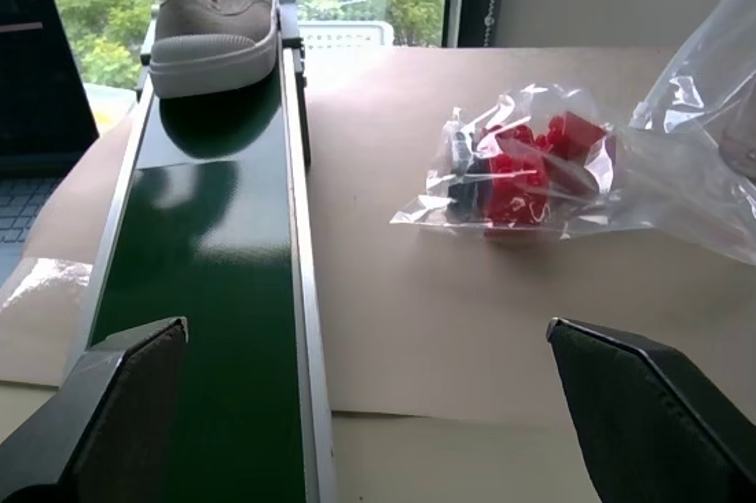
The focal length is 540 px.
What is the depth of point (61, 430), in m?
0.064
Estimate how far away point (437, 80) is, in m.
0.447
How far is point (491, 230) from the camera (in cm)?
31.8
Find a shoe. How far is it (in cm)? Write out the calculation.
Position in the image: (213, 44)
Endpoints: (156, 39), (276, 39)
Size in pixels = 276 - 156 = 120 px
Physical size: about 7.5 cm
Distance from the camera = focal length * physical size / size in pixels = 540 * 7.5 / 120 = 33.8 cm
